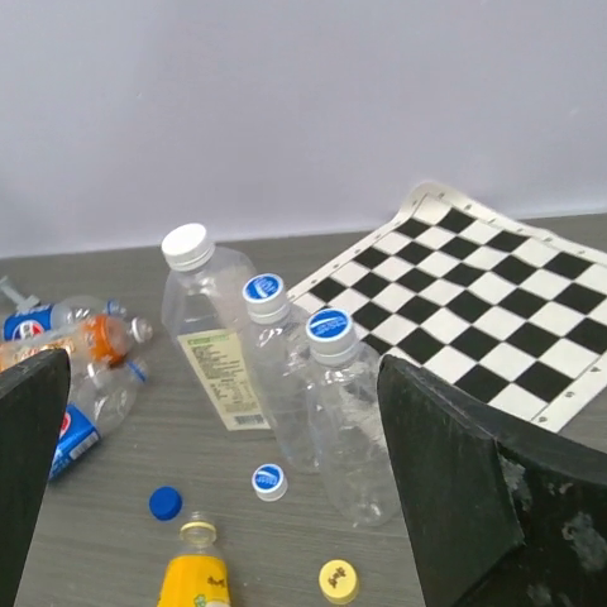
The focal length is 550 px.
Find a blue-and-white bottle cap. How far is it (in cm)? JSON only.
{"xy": [262, 291], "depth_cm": 37.7}
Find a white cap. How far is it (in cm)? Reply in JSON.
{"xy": [189, 247], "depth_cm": 42.2}
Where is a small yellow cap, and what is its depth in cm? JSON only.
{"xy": [337, 581], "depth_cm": 41.9}
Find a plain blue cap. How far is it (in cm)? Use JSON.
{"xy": [166, 500], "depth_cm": 51.7}
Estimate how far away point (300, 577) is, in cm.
43.9
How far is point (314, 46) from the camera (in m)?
0.62
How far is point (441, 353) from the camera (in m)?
0.55
